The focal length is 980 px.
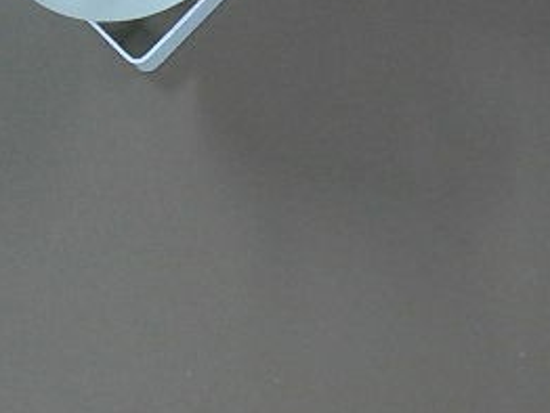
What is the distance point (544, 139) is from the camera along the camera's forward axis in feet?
1.151

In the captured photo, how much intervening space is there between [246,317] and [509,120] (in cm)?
12.0

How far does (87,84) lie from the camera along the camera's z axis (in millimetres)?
372

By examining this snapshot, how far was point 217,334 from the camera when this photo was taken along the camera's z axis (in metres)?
0.359

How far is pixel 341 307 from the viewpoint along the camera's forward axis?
35.4cm

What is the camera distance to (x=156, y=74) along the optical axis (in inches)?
14.55

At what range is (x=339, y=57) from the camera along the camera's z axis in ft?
1.188

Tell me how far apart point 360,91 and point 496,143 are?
0.175 ft

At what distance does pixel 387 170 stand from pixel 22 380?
15.6 centimetres

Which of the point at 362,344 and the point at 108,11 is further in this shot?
the point at 362,344

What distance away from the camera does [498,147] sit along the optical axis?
1.157ft

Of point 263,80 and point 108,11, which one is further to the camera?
point 263,80

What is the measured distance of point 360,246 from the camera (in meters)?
0.356

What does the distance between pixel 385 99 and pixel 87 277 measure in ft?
0.419

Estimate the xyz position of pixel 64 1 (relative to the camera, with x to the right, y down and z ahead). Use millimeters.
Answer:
(-57, -55, 276)

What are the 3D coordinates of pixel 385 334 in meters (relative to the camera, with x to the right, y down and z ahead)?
(0.040, 0.047, 0.352)

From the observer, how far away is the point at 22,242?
0.370 meters

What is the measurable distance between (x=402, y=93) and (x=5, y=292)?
0.164 m

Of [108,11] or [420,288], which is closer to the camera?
[108,11]

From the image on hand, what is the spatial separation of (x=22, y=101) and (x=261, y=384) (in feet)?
0.451

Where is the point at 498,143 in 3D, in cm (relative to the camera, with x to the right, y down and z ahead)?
(8.1, -2.3, 35.3)
